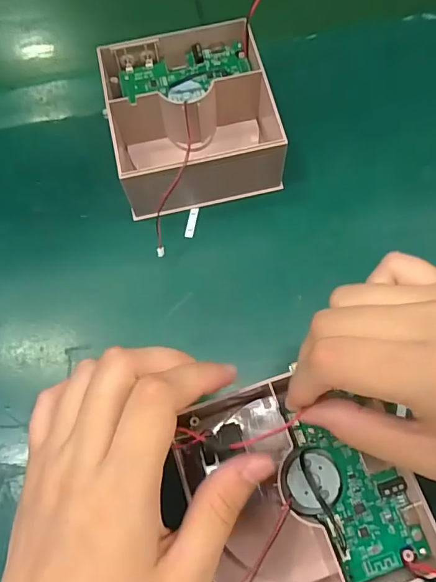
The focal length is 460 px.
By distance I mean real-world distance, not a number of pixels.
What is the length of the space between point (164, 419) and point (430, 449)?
0.096 meters

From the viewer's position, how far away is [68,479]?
0.163 m

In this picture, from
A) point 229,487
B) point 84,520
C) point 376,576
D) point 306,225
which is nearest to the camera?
point 84,520

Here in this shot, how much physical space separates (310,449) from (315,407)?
4.6cm

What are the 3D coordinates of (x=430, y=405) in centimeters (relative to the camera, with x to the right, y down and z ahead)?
(6.9, 3.7, 14.9)

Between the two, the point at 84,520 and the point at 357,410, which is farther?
the point at 357,410

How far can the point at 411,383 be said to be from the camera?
15.1 cm

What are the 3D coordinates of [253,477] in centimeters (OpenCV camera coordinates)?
(1.3, 7.1, 17.6)

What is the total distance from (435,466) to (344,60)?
0.291 m

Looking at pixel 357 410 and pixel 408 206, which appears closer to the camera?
pixel 357 410

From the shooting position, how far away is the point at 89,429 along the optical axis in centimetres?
16.8

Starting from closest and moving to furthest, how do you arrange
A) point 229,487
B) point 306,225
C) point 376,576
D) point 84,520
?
point 84,520, point 229,487, point 376,576, point 306,225

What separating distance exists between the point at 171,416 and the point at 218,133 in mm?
219

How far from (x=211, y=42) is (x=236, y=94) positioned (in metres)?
0.039

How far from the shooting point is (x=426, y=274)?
0.190m

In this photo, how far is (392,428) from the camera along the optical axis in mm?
173

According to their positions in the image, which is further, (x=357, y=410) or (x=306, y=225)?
(x=306, y=225)

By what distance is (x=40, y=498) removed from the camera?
6.61 inches

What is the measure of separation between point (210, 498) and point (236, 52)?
0.275m

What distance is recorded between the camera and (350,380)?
0.521 feet

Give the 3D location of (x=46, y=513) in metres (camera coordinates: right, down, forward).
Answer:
(-0.061, 0.079, 0.163)

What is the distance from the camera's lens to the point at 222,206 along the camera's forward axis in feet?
1.019

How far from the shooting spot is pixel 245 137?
1.034 ft
